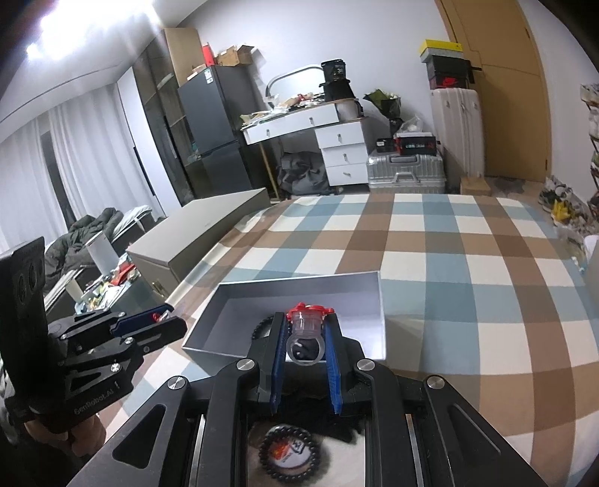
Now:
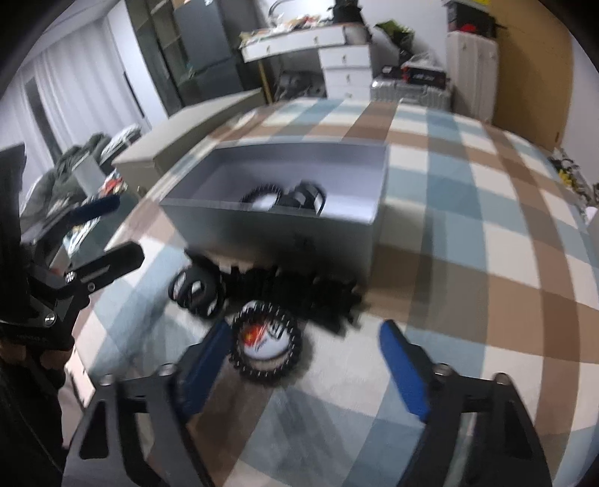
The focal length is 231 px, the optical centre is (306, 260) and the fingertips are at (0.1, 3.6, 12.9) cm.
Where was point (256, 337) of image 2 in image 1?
[282, 452]
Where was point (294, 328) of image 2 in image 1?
[313, 446]
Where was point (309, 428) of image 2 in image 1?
out of view
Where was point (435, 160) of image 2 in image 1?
[433, 262]
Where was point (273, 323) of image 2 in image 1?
[295, 442]
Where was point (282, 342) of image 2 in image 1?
[304, 455]
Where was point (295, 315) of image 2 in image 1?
[313, 433]
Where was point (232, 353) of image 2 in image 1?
[264, 463]
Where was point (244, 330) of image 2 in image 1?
[272, 448]
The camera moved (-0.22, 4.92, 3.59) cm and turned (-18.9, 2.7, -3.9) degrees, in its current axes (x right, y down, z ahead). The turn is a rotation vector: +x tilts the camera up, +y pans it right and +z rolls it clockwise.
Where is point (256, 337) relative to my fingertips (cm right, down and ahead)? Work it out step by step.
Match in image 1: (282, 452)
Lens distortion: too large to triangulate
Depth: about 14.5 cm
Right of the camera: about -3.3 cm
Down from the camera: about 5.1 cm
Offset = (right, down, depth) - fingertips = (-3.3, 5.1, 14.5) - (0.1, 3.6, 12.9) = (-3.4, 1.5, 1.6) cm
Is that point where the fingertips would close? no
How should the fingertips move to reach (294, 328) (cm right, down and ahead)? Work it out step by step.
Match in image 1: (313, 446)
Lens distortion: too large to triangulate
Depth: about 13.9 cm
Right of the camera = (x - centre x) * depth / focal length = (294 - 306) * 13.9 / 231 = -0.7 cm
Down from the camera = (y - centre y) * depth / focal length = (328 - 260) * 13.9 / 231 = 4.1 cm
Offset = (right, down, depth) - fingertips = (-0.7, 4.1, 13.9) - (0.1, 3.6, 12.9) = (-0.8, 0.5, 1.0) cm
Is that point where the fingertips would close? maybe
